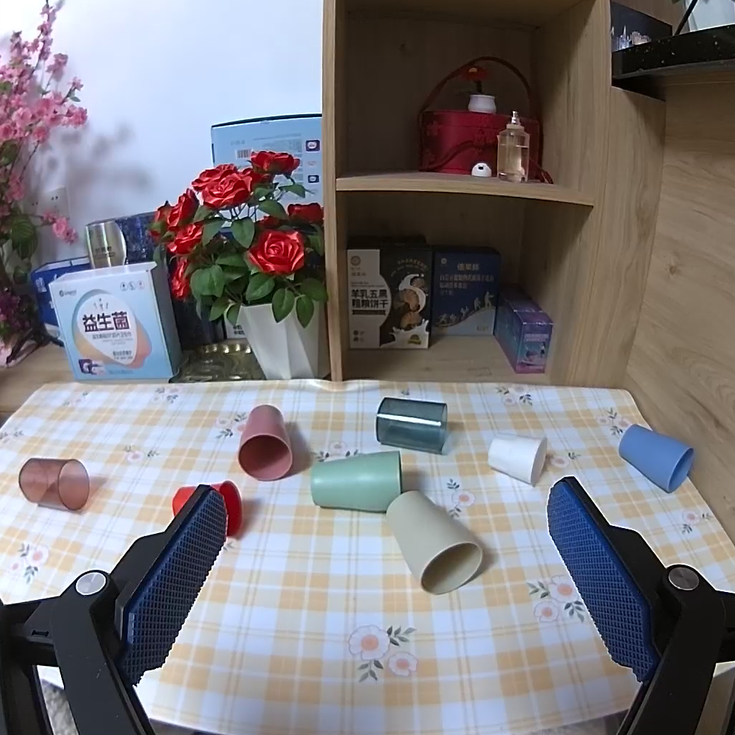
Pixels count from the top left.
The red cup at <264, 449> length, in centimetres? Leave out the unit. 10.6
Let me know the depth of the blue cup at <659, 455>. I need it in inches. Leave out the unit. 20.5
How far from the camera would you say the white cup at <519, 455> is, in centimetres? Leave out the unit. 54.1
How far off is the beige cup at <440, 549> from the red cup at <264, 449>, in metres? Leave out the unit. 0.305
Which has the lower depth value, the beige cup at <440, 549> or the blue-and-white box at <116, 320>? beige cup
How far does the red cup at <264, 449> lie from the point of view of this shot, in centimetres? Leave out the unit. 59.4
